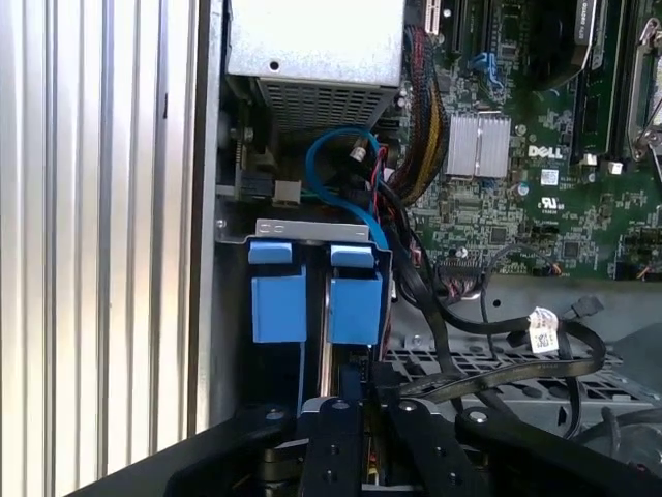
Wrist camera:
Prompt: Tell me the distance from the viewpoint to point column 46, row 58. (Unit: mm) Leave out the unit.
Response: 297

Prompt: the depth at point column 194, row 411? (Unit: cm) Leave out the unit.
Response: 15.2

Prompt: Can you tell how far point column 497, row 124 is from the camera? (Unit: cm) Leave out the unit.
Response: 28.6

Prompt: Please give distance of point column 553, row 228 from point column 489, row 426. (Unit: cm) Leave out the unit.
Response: 24.2

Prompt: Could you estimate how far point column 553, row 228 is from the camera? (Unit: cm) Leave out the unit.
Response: 29.7

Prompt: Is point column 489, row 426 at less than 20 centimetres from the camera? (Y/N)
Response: Y.

